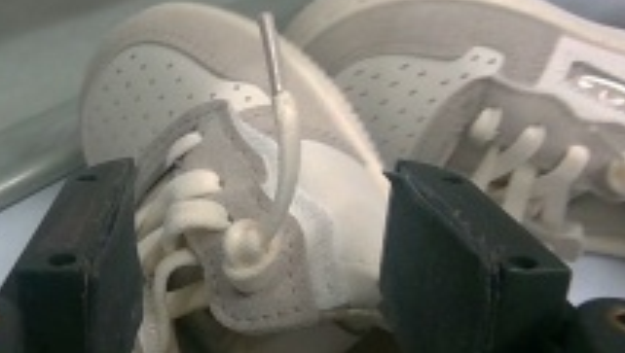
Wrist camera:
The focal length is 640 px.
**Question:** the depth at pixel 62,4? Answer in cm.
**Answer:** approximately 26.7 cm

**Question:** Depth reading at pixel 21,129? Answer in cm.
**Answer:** approximately 21.2 cm

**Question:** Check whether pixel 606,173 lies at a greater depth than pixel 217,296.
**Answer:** yes

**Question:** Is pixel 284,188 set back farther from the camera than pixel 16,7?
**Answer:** no

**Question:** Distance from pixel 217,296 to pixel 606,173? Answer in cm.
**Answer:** approximately 13.0 cm

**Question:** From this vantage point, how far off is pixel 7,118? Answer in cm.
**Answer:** approximately 21.4 cm

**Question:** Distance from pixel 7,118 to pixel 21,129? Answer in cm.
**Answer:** approximately 0.8 cm

